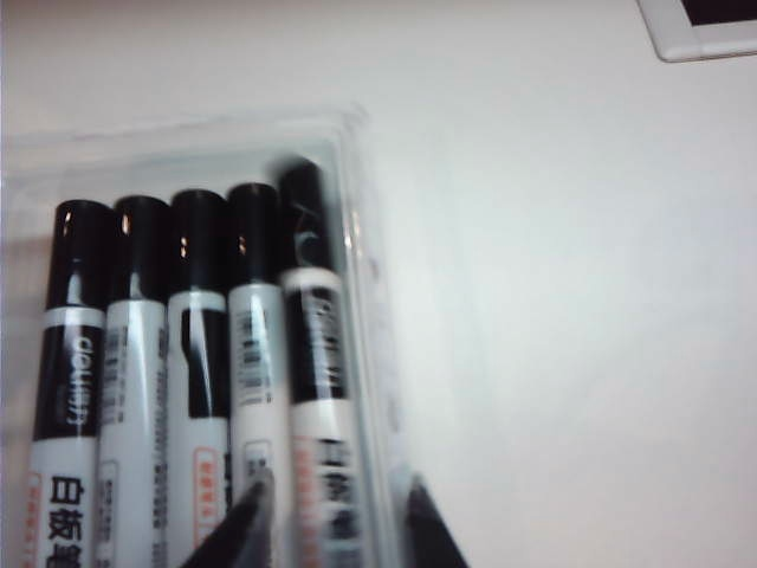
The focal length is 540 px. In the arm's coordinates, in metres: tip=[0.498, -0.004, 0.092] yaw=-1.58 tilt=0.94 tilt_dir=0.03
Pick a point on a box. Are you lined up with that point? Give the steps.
Box: pixel (360, 212)
Going straight down, the gripper lands at: (353, 508)
Offset right in the image ~ -0.003 m
Offset up in the image ~ 0.085 m
Image right, in the arm's axes = (cos(yaw), sin(yaw)) = (cos(-1.58), sin(-1.58)) = (-0.009, -1.000)
Image up, in the arm's axes = (-sin(yaw), cos(yaw)) = (1.000, -0.009)
Move = offset right * image right + offset up * image up = -0.003 * (-0.009, -1.000) + 0.085 * (1.000, -0.009) = (0.085, 0.002) m
Target = tip + move = (0.498, -0.004) + (0.085, 0.002) = (0.583, -0.002) m
Distance to move = sqrt(0.085**2 + 0.002**2) = 0.085 m
Lined up (within 0.02 m)? 0.085 >= 0.02, so no
